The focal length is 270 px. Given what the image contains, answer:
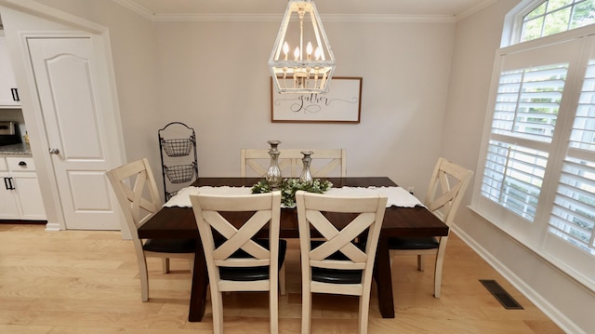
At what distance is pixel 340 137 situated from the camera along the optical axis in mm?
3336

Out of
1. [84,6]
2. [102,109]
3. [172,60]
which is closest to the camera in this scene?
[84,6]

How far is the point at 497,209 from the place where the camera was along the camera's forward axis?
7.86ft

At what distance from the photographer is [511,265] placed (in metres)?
2.21

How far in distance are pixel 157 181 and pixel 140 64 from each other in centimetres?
138

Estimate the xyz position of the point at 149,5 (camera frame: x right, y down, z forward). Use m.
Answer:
(-1.51, -1.65, 2.74)

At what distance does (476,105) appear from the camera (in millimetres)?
2680

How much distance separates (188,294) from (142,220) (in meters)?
1.30

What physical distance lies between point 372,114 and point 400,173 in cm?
84

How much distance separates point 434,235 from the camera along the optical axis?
1.56 metres

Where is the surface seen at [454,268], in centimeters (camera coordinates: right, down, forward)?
(140, 90, 239)

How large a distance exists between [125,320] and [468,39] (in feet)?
12.8

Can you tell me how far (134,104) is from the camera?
2807 millimetres

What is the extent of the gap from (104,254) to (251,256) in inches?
72.5

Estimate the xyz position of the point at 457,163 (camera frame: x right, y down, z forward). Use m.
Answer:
(1.79, -0.04, 3.00)

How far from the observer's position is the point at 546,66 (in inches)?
75.4

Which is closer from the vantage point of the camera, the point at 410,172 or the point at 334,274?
the point at 334,274

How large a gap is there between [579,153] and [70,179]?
440cm

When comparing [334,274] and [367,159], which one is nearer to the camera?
[334,274]

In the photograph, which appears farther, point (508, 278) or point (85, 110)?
point (85, 110)

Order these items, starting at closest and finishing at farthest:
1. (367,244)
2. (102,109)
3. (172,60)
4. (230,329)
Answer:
1. (367,244)
2. (230,329)
3. (102,109)
4. (172,60)

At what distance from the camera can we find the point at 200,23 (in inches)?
120

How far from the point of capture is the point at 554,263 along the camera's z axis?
1795mm
